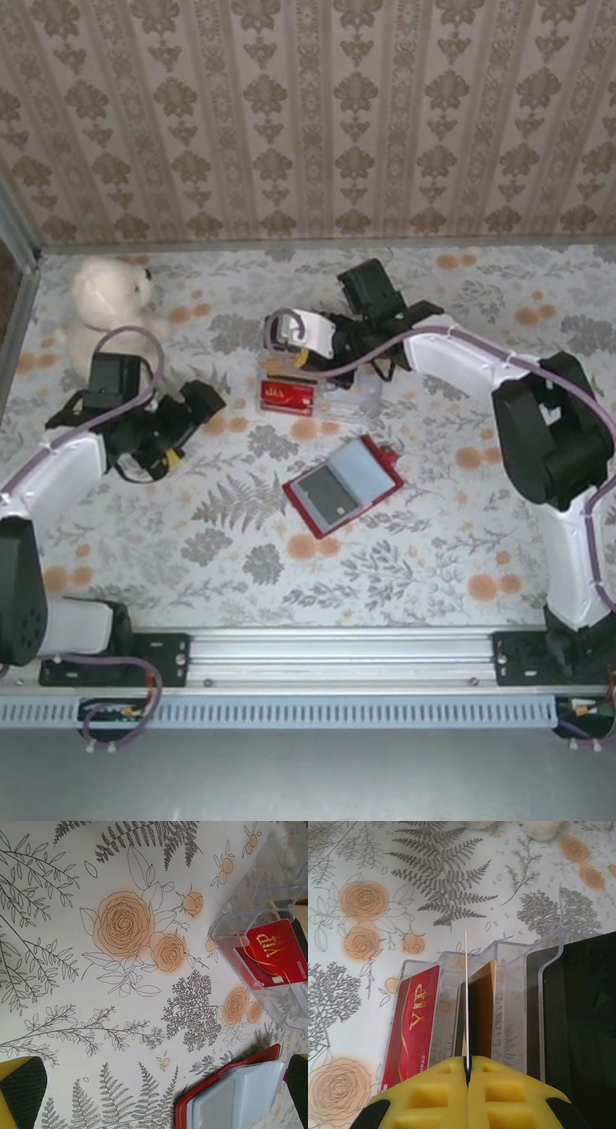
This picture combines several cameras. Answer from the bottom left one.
Is the open card holder at column 235, row 1098 left or right of the gripper, and by how much?
a: left 3 inches b: right 3 inches
b

tell me up or down in the wrist image to point at the open card holder at column 235, row 1098
a: down b: up
a

Along the tool's pointing axis, how far past the tip is the open card holder at column 235, row 1098?
a: 5 inches b: 2 inches
a

